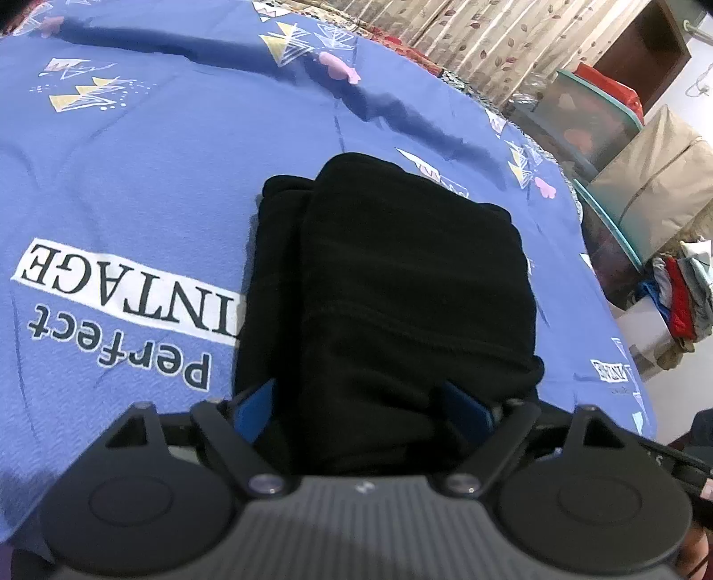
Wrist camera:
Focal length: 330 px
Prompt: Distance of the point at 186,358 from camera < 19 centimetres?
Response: Yes

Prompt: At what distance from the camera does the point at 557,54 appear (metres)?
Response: The camera is separated from the point at 557,54 by 0.96 metres.

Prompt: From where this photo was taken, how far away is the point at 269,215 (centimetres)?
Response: Seen from the camera, the point at 269,215 lies at a depth of 20 centimetres.

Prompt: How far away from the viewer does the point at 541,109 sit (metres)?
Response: The camera sees the point at 541,109 at a depth of 1.10 metres.

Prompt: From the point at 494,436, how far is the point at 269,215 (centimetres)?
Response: A straight line from the point at 494,436 to the point at 269,215 would be 18 centimetres long.

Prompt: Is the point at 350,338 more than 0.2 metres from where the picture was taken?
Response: No

